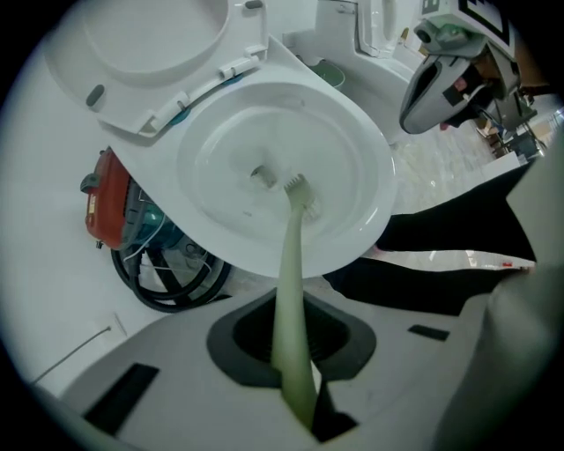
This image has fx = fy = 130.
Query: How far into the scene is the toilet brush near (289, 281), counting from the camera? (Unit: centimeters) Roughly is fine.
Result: 10 centimeters.
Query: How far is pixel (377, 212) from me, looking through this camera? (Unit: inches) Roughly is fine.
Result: 6 inches.
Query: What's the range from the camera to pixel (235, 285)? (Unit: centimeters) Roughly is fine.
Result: 54 centimeters.
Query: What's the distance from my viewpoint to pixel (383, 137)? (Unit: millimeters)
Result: 175 millimeters.
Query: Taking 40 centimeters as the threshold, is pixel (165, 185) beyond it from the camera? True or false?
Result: False.
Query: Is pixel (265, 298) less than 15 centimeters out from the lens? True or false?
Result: True.
